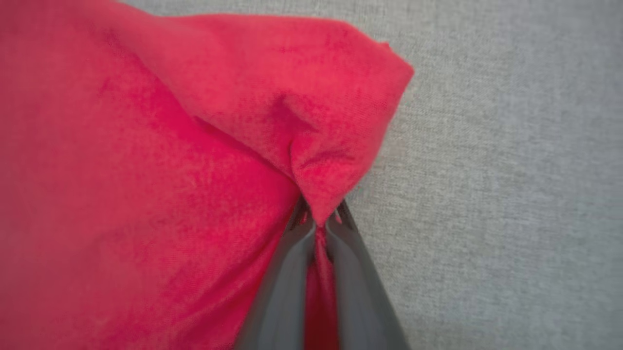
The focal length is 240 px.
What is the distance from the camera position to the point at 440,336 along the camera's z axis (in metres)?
0.096

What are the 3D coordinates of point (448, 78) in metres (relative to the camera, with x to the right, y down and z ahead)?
(0.065, -0.045, 0.112)

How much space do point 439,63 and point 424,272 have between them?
3.77 inches

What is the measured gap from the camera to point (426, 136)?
0.350 feet

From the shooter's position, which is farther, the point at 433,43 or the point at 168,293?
the point at 433,43

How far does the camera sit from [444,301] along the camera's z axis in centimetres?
9.7

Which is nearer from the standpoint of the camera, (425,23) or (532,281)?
(532,281)

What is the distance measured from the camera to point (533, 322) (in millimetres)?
95

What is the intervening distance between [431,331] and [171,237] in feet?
0.373

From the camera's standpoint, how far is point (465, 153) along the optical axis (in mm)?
105

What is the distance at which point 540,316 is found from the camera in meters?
0.095

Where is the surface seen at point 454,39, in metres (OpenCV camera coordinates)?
(0.071, -0.067, 0.116)

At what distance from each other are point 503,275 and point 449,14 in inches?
4.98

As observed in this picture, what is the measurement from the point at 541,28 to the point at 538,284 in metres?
0.126

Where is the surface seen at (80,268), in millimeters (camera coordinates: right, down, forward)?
(-98, 40, 98)

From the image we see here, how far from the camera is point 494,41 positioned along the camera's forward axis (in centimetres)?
11.5

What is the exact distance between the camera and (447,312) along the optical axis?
3.81 inches

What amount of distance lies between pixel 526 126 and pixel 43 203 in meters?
0.214

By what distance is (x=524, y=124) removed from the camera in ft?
0.349

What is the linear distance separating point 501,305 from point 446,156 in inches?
2.59
